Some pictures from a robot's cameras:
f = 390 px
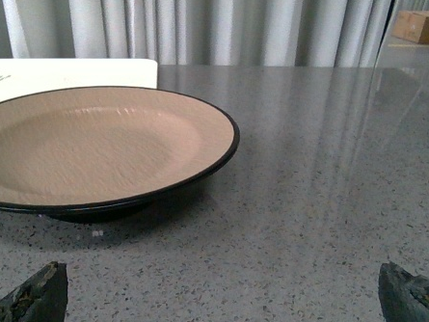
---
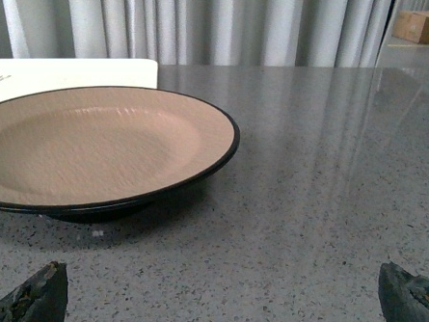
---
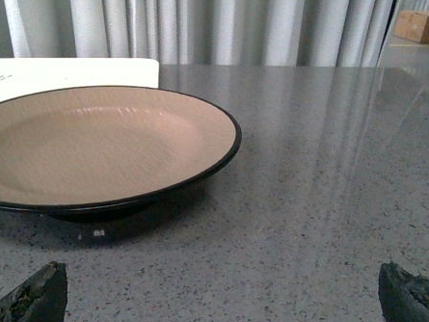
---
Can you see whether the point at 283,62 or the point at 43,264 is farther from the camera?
point at 283,62
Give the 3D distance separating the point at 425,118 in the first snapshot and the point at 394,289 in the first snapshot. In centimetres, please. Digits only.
47.2
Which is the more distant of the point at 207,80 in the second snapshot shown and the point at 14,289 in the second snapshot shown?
point at 207,80 in the second snapshot shown
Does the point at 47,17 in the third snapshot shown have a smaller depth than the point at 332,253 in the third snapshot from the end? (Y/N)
N
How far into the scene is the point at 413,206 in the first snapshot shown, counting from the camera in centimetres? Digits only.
30.8
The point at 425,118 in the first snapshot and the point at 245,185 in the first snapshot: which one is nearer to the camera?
point at 245,185 in the first snapshot
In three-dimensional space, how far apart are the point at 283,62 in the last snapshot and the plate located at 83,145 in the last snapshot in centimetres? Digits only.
49.6
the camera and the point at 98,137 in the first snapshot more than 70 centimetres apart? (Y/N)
N
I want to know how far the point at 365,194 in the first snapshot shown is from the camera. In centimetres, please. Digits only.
32.2
